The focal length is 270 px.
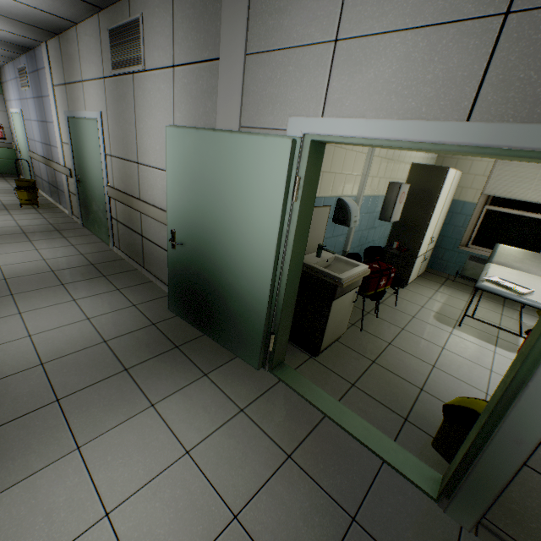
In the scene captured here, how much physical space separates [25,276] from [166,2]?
367cm

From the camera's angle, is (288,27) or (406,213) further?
(406,213)

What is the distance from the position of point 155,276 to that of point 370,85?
11.4ft

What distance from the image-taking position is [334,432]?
7.01 feet

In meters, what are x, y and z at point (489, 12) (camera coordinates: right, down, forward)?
(0.94, -1.10, 1.16)

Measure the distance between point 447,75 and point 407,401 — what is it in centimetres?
252

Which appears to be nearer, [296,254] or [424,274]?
[296,254]

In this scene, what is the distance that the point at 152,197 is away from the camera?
3523 millimetres

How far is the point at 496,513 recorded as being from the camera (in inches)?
60.9

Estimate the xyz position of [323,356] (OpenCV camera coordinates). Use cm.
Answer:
(58, 94, 296)

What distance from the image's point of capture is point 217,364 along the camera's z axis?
8.66 ft

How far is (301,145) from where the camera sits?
1.86 m

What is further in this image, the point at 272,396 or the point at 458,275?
the point at 458,275

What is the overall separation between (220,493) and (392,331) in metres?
2.80

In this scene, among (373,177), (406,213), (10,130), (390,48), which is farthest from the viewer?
(10,130)

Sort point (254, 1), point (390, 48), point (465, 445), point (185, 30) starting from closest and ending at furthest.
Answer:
point (390, 48) < point (465, 445) < point (254, 1) < point (185, 30)

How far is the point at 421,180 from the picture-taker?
4.42 m

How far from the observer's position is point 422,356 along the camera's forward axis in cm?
320

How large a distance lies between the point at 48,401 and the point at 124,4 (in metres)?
4.08

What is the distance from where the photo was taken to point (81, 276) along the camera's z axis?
385 centimetres

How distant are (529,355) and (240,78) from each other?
2.54m

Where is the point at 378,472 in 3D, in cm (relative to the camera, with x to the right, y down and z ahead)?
(76, 142, 190)

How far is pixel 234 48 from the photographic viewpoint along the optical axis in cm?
208
